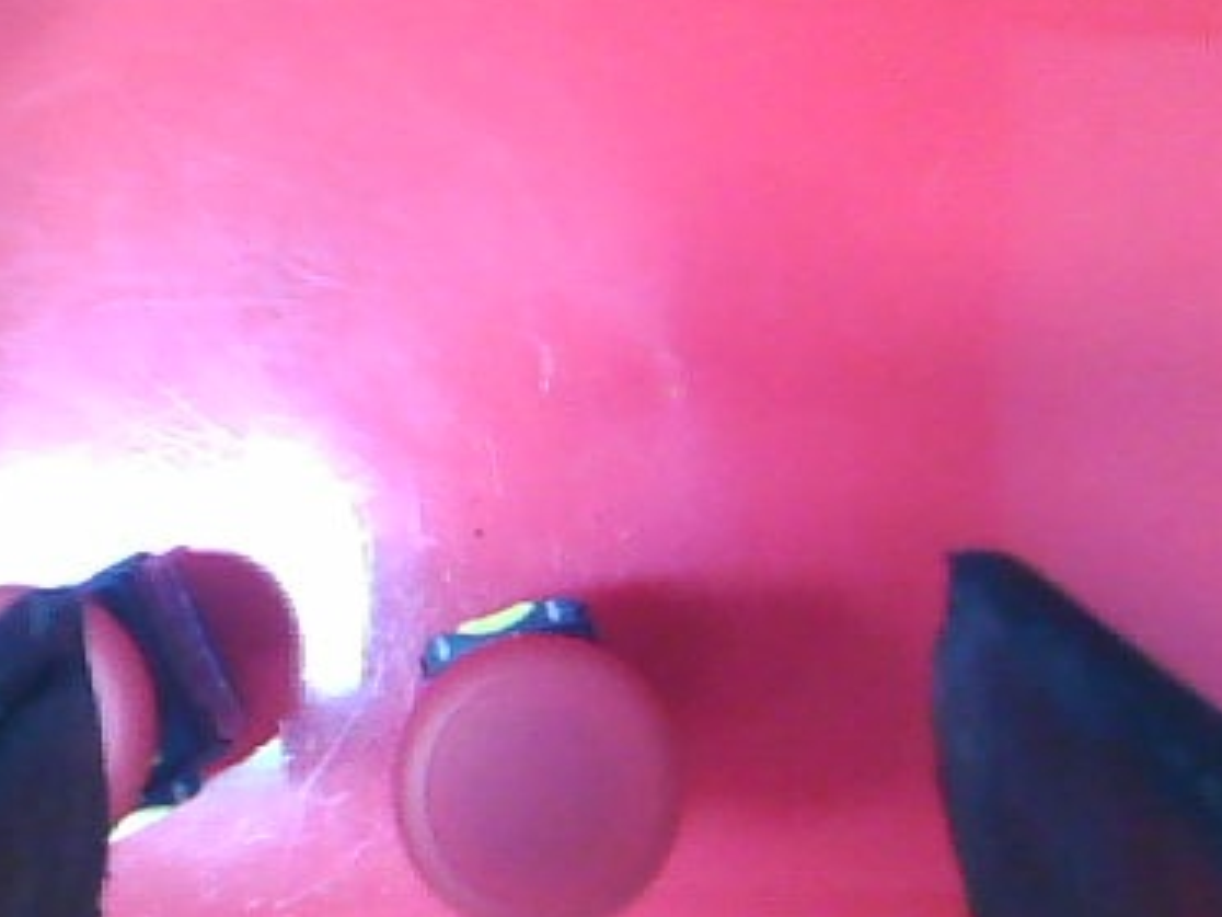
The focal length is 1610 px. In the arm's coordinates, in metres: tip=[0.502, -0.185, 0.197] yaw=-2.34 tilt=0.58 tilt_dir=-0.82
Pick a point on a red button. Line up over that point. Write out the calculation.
Red button: pixel (540, 783)
Spot straight below the gripper: (515, 659)
Gap right in the picture ≈ 0.003 m
Gap up in the picture ≈ -0.016 m
Picture right, in the arm's axes = (cos(yaw), sin(yaw)) = (cos(-2.34), sin(-2.34)) = (-0.696, -0.718)
Picture up, in the arm's axes = (-sin(yaw), cos(yaw)) = (0.718, -0.696)
Move = gap right × picture right + gap up × picture up = 0.003 × (-0.696, -0.718) + (-0.016) × (0.718, -0.696) = (-0.014, 0.009) m
Target = tip + move = (0.502, -0.185) + (-0.014, 0.009) = (0.488, -0.176) m
Distance to move = √((-0.014)² + 0.009²) = 0.017 m
Lined up to begin with (within 0.02 m)? 0.017 < 0.02, so yes
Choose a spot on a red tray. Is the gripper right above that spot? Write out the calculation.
Red tray: pixel (776, 162)
Spot straight below the gripper: (515, 659)
Gap right in the picture ≈ 0.053 m
Gap up in the picture ≈ 0.086 m
Picture right, in the arm's axes = (cos(yaw), sin(yaw)) = (cos(-2.34), sin(-2.34)) = (-0.696, -0.718)
Picture up, in the arm's axes = (-sin(yaw), cos(yaw)) = (0.718, -0.696)
Move = gap right × picture right + gap up × picture up = 0.053 × (-0.696, -0.718) + 0.086 × (0.718, -0.696) = (0.025, -0.098) m
Target = tip + move = (0.502, -0.185) + (0.025, -0.098) = (0.527, -0.283) m
Distance to move = √(0.025² + (-0.098)²) = 0.101 m
Lined up (within 0.02 m)? 0.101 ≥ 0.02, so no
